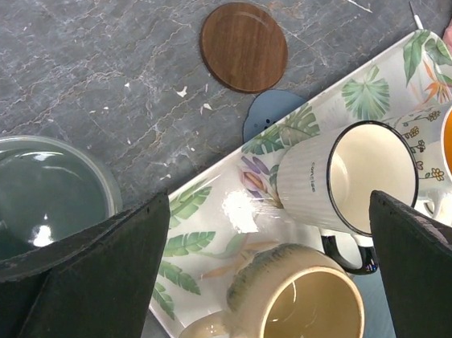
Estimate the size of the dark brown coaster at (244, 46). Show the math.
True size ≈ 8.8 cm
Opposite edges: (243, 3), (243, 91)
Size in the image = 91 - 3 = 88 px
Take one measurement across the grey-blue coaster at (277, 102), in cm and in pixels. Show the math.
True size ≈ 3.0 cm
Opposite edges: (258, 96), (275, 121)
Size in the image = sqrt((275 - 258)^2 + (121 - 96)^2) = 30 px
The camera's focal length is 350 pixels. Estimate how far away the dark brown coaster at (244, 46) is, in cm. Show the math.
Distance = focal length * true size / size in the image = 350 * 8.8 / 88 = 35.0 cm
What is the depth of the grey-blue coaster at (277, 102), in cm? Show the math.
Distance = focal length * true size / size in the image = 350 * 3.0 / 30 = 35.0 cm
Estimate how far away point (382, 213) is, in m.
0.13
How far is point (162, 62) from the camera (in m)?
0.31
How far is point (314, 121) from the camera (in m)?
0.36
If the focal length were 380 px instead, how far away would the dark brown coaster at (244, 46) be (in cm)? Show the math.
Distance = focal length * true size / size in the image = 380 * 8.8 / 88 = 38.0 cm
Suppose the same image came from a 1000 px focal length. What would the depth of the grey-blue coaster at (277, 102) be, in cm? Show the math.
Distance = focal length * true size / size in the image = 1000 * 3.0 / 30 = 100.0 cm
